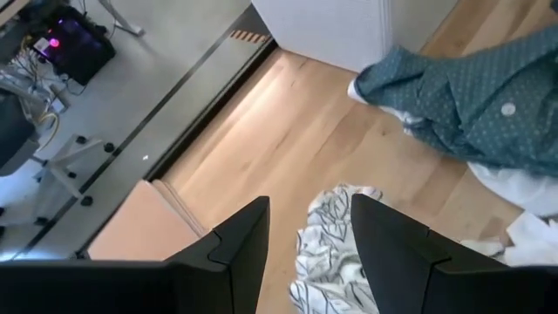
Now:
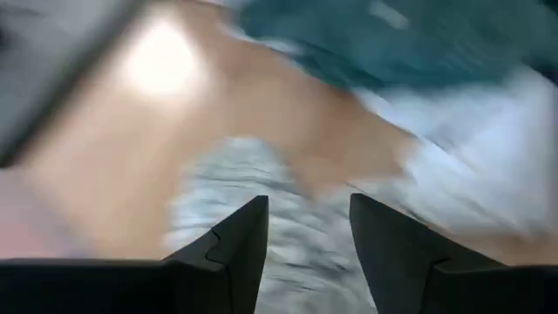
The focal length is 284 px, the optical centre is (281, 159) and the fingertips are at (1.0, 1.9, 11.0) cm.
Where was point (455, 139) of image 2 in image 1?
out of view
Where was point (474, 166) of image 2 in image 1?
out of view
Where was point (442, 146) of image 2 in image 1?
[549, 221]
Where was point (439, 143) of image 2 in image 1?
[549, 220]
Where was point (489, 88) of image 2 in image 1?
out of view
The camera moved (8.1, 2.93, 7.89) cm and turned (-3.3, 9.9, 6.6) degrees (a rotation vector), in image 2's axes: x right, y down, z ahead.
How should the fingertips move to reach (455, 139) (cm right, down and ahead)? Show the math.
Match in image 1: out of view, so can't triangulate
Depth ~ 23.4 cm
Right of the camera ~ 14.6 cm
Down from the camera ~ -1.7 cm
From the fingertips = (right, down, depth) - fingertips = (14.6, -1.7, 23.4) - (1.0, 1.9, 11.0) = (13.6, -3.6, 12.4) cm
Would closing now pinch that exact spot? no
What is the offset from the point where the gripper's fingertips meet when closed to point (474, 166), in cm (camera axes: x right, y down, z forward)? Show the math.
Match in image 1: out of view, so can't triangulate
Depth ~ 21.9 cm
Right of the camera ~ 15.1 cm
Down from the camera ~ 0.5 cm
From the fingertips = (right, down, depth) - fingertips = (15.1, 0.5, 21.9) - (1.0, 1.9, 11.0) = (14.1, -1.4, 10.9) cm
Would closing now pinch that exact spot? no
